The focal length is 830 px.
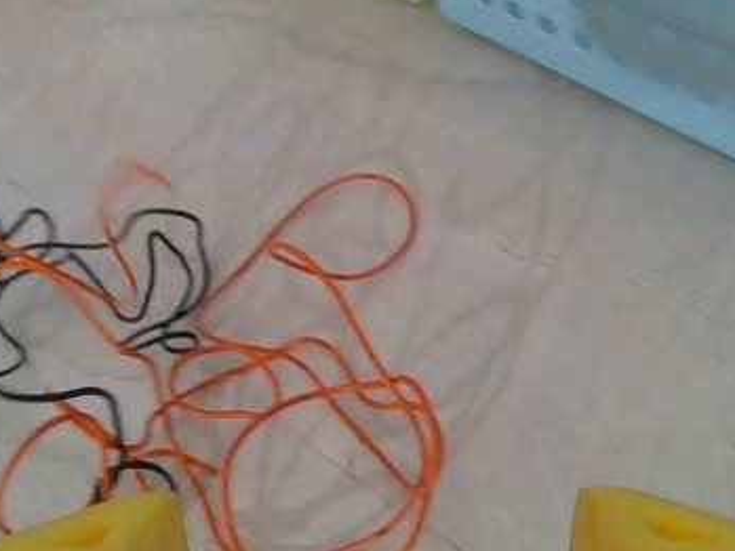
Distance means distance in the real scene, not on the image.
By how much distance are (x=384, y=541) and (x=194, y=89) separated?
203 mm

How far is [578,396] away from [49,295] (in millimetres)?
172

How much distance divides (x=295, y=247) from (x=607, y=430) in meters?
0.11

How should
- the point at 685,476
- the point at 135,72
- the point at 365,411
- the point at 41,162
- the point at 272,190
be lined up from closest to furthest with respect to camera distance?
the point at 685,476, the point at 365,411, the point at 272,190, the point at 41,162, the point at 135,72

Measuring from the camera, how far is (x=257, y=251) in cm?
26.6

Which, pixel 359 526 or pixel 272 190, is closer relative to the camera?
pixel 359 526

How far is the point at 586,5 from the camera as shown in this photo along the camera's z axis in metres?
0.24

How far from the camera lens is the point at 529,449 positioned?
0.21m

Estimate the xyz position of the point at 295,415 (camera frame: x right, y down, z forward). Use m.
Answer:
(-0.019, 0.037, 0.226)

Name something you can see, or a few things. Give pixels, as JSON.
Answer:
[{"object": "orange wire", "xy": [415, 430]}, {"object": "dark green wire", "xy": [180, 266]}]

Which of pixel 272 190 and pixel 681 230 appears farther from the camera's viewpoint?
pixel 272 190

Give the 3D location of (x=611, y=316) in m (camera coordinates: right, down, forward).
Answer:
(0.066, 0.011, 0.224)

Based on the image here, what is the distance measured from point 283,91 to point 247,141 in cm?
2.8

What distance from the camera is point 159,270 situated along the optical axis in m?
0.27

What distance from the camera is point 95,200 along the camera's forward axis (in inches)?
11.78

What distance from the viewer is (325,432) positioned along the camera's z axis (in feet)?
0.72

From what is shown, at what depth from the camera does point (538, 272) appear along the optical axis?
0.24 meters

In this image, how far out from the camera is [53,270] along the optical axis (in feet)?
0.90
